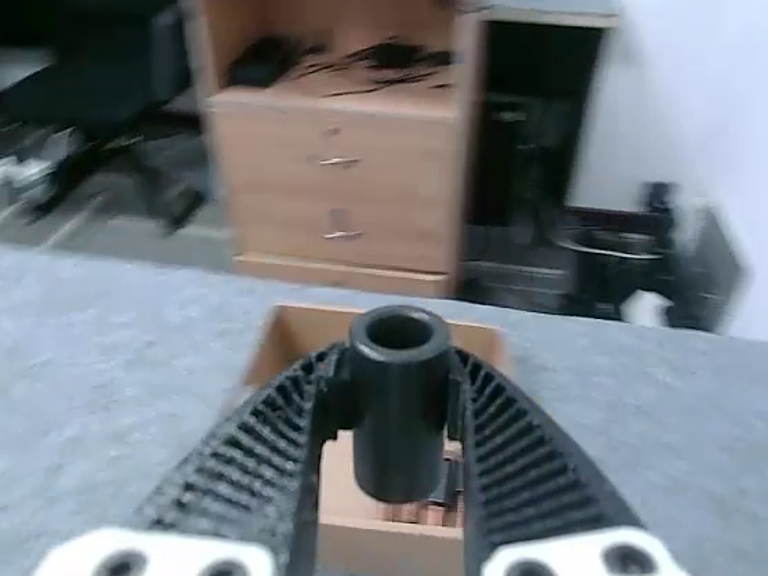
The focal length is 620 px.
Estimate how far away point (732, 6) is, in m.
1.214
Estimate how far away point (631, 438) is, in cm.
49.7
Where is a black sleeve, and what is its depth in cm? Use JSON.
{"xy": [398, 423], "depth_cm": 12.3}
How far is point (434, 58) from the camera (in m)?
1.310
